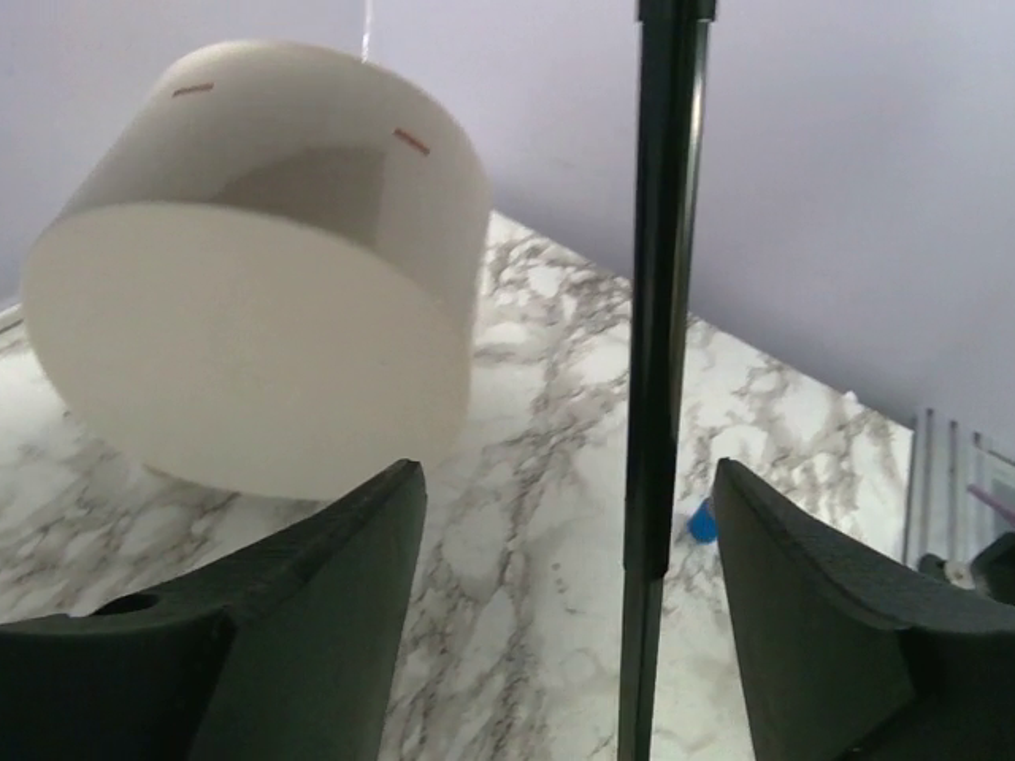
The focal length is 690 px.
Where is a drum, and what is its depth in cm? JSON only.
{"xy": [256, 286], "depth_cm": 32.8}
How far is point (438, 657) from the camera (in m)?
0.443
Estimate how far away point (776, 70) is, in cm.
63.4
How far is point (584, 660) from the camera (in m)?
0.471
